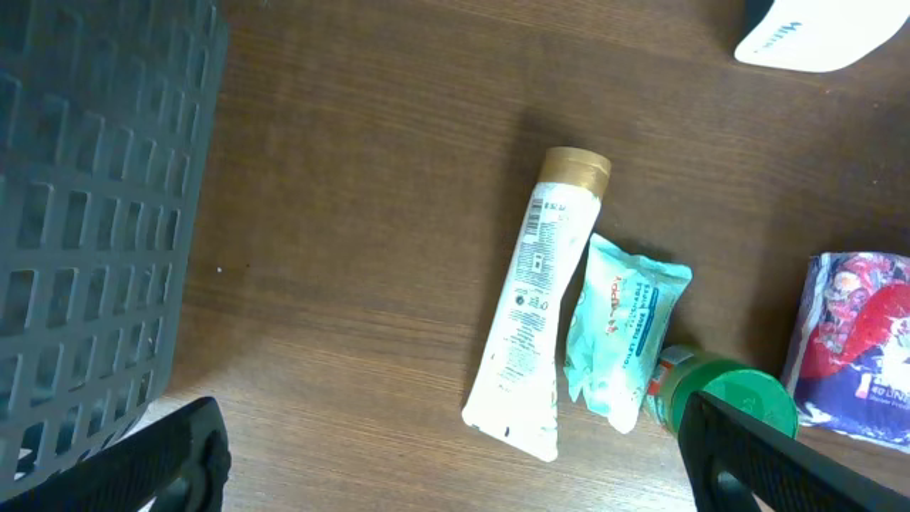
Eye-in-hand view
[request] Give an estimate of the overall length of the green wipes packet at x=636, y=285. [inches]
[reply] 4.5 inches.
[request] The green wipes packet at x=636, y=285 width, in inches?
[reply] 2.5 inches.
